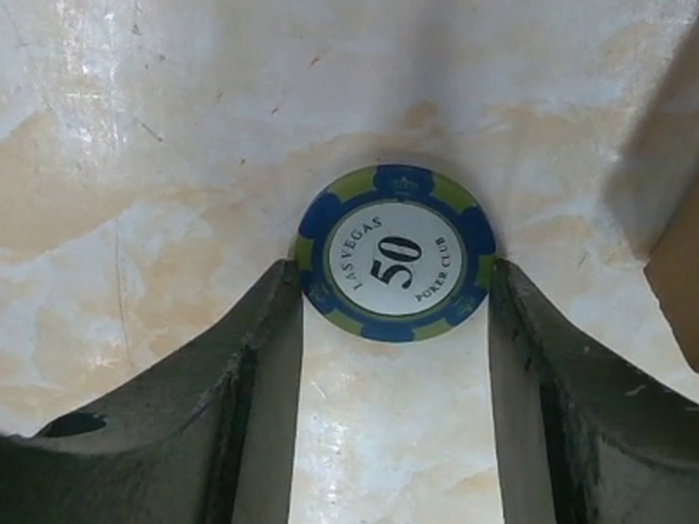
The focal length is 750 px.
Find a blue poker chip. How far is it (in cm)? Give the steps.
Pixel: (398, 245)
Edges: (293, 253), (495, 253)
Apparent span = 495 - 293 = 202 px
Physical span ~ 3.9 cm
Depth = focal length * physical span / apparent span = 750 * 3.9 / 202 = 14.5 cm
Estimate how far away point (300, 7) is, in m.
0.128
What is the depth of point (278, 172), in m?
0.142
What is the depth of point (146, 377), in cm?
9.0
